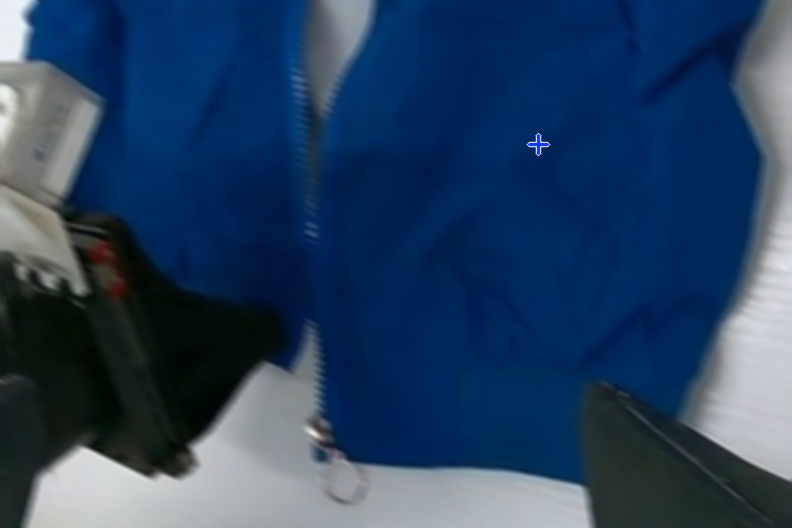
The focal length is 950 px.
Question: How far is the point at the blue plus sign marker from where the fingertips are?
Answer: About 0.216 m.

